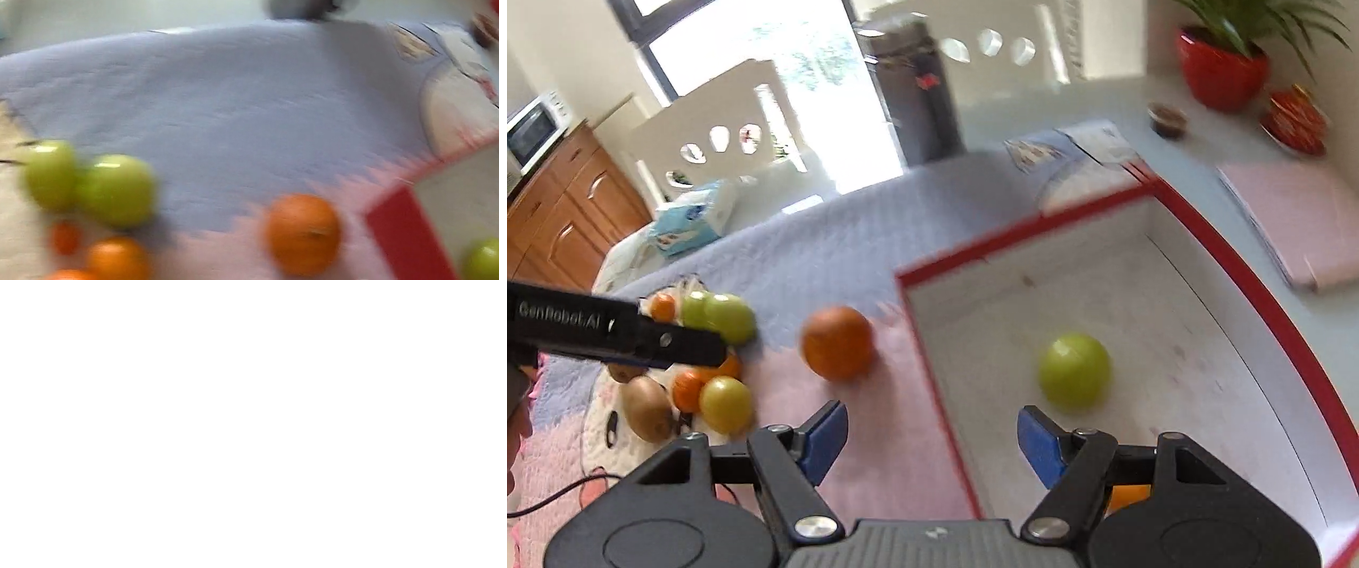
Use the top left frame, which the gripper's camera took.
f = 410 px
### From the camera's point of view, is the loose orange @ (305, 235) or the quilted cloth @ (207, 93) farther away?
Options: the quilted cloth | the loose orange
the quilted cloth

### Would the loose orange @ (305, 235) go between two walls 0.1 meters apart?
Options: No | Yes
Yes

